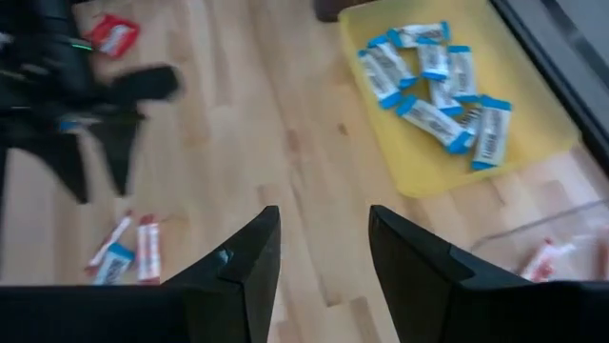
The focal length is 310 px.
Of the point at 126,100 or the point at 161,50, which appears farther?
the point at 161,50

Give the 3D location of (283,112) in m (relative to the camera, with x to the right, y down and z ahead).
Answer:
(-0.026, -0.076, 0.419)

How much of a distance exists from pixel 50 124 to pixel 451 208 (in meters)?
0.409

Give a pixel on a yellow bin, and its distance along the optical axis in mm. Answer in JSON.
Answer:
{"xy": [526, 133], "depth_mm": 380}

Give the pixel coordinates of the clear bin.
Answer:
(533, 229)

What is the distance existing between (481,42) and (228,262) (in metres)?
0.481

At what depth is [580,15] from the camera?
442 millimetres

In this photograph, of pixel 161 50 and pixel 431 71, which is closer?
pixel 431 71

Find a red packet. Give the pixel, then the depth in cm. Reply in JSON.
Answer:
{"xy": [113, 35], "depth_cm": 48.7}

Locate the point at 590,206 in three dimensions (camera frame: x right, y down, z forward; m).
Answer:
(0.328, 0.042, 0.349)

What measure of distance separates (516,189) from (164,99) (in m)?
0.391

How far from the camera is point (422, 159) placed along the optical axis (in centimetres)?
38.2

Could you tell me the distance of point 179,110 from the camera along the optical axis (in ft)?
1.406

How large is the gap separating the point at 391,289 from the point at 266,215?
0.139ft

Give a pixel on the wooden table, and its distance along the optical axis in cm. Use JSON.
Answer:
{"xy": [247, 124], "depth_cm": 41.5}

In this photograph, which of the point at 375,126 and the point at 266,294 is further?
the point at 375,126

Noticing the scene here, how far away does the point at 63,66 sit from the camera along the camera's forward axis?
24.5cm

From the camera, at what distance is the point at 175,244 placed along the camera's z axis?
360 mm

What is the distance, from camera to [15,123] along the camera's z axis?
26.0cm

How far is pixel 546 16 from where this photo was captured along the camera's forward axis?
0.443 metres

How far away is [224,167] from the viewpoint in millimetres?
394
